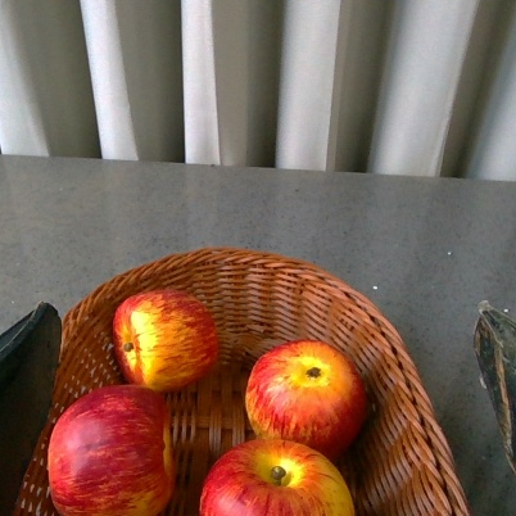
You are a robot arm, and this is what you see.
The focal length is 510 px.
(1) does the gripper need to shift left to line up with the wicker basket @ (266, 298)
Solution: no
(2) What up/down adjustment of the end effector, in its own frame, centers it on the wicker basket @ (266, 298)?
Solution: It's 18.5 cm down in the gripper's frame.
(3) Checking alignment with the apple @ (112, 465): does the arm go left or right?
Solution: Looks like left.
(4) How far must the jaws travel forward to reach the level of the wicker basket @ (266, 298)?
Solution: Around 23.5 cm to go.
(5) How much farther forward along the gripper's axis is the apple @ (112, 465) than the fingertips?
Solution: Roughly 6.9 cm.
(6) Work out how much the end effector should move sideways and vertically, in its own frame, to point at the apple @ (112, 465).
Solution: Shift 5.6 cm left and 14.8 cm down.
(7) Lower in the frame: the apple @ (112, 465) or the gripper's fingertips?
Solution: The apple @ (112, 465) is lower in the frame.
